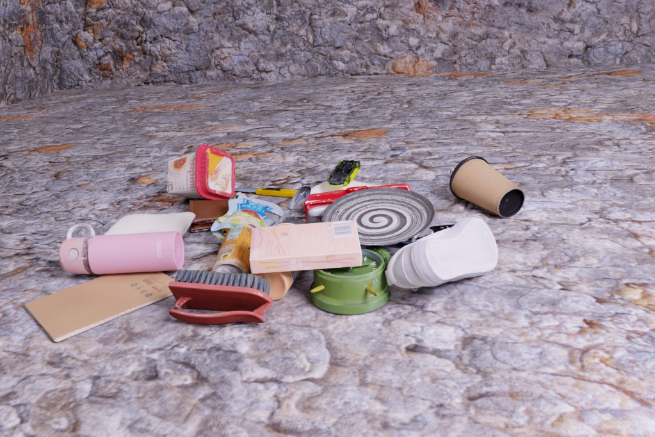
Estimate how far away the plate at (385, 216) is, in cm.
94.0
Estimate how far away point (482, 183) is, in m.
1.076
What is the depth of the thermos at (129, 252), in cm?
97.9
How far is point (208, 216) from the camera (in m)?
1.181
